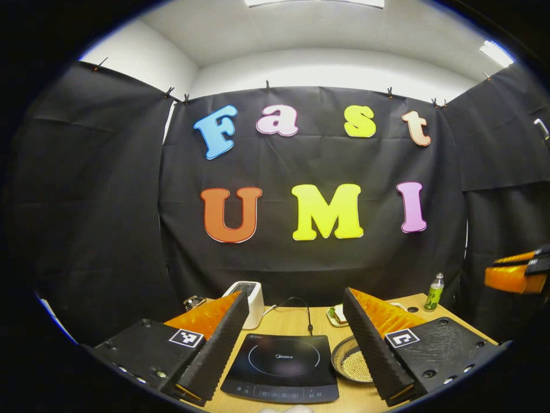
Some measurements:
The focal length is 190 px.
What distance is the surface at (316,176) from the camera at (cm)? 87 cm
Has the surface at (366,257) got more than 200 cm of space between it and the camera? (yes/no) no
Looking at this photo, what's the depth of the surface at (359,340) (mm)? 81 mm
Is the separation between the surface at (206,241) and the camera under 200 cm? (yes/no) yes
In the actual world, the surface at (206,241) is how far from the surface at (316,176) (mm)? 633 mm
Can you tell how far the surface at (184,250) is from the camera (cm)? 85 cm
